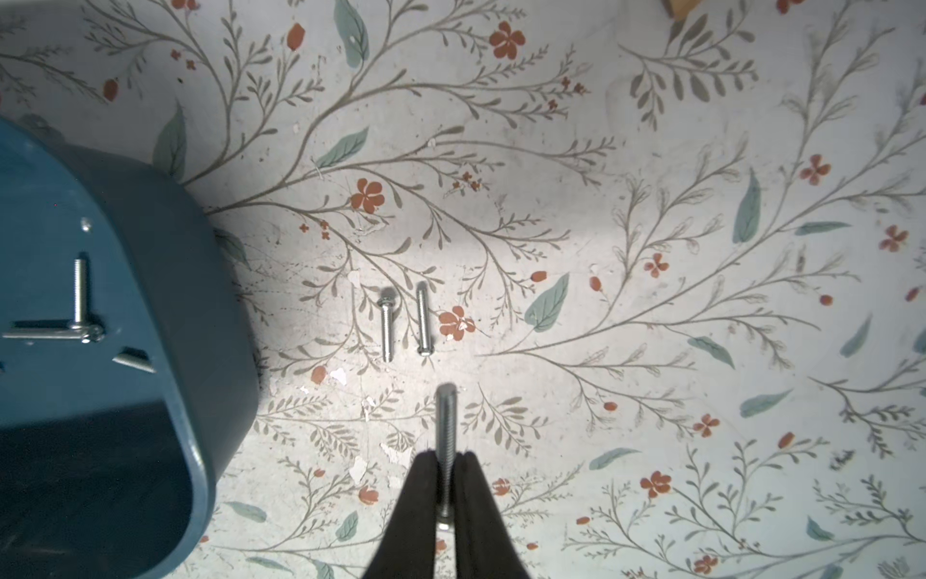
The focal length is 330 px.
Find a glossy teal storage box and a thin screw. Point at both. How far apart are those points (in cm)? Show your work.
Glossy teal storage box: at (120, 441), depth ≈ 18.1 cm
Thin screw: at (384, 302), depth ≈ 16.5 cm
Offset in the image plane ≈ 16.7 cm
Depth offset = 18.1 − 16.5 = 1.6 cm
Total distance = √(offset in the image plane² + depth offset²) = √(16.7² + 1.6²) = 16.8 cm
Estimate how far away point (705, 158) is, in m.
0.163
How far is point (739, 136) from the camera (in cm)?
16.2
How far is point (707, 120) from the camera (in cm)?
15.9
